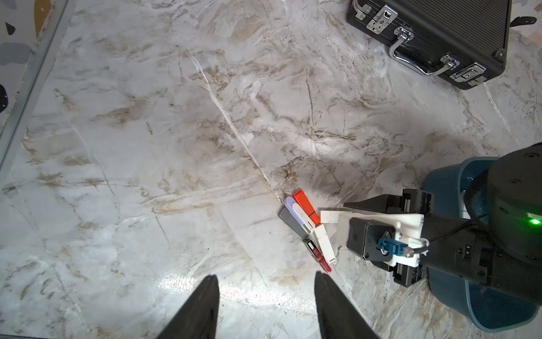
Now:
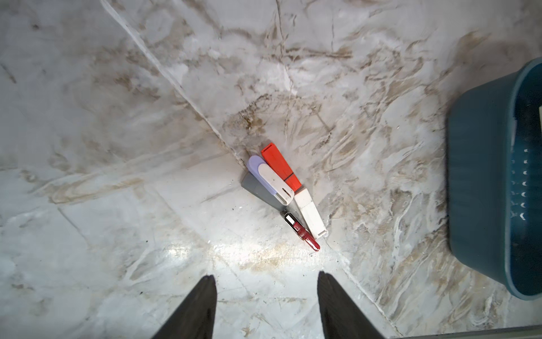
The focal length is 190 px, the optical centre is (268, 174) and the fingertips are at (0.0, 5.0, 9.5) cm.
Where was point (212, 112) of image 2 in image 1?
[264, 164]
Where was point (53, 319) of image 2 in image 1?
[130, 302]
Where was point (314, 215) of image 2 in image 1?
[327, 245]
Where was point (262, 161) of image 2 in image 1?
[294, 200]
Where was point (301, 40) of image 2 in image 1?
[324, 126]
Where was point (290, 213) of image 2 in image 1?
[311, 241]
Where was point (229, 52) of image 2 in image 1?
[279, 129]
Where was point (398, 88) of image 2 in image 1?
[386, 162]
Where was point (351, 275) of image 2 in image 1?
[353, 299]
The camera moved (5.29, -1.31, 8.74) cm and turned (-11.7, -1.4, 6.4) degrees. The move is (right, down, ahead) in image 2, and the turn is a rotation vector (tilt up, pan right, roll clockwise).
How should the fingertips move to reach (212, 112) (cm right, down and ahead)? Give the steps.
Same point in image 1: (264, 164)
Lens distortion: small
Without the rotation = (264, 164) rotated by (11.7, 1.4, -6.4) degrees = (265, 124)
Disparity in x = 265 - 212 = 53 px
Pixels from centre = 265 - 268 = -3 px
Depth = (focal length * move right - pixels from centre * move ahead) / disparity = (190 * 5.29 - (-3) * 8.74) / 53 = (1005.1 - (-26.22)) / 53 = 1031.32 / 53 = 19.5 cm
Right of the camera ~ -5.7 cm
Down from the camera ~ -6.0 cm
From the fingertips = (right, down, depth) - fingertips = (-5.7, -6.0, 19.5) - (0.0, 5.0, 9.5) = (-5.7, -11.0, 10.0) cm
Between the fingers? no
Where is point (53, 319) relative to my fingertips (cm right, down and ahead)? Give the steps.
Same point in image 1: (130, 302)
Lens distortion: small
Without the rotation = (130, 302) rotated by (11.7, 1.4, -6.4) degrees = (163, 262)
Disparity in x = 163 - 53 = 110 px
Pixels from centre = 163 - 268 = -105 px
Depth = (focal length * move right - pixels from centre * move ahead) / disparity = (190 * 5.29 - (-105) * 8.74) / 110 = (1005.1 - (-917.7)) / 110 = 1922.8 / 110 = 17.5 cm
Right of the camera ~ -19.9 cm
Down from the camera ~ 12.5 cm
From the fingertips = (right, down, depth) - fingertips = (-19.9, 12.5, 17.5) - (0.0, 5.0, 9.5) = (-19.9, 7.5, 8.0) cm
Between the fingers? no
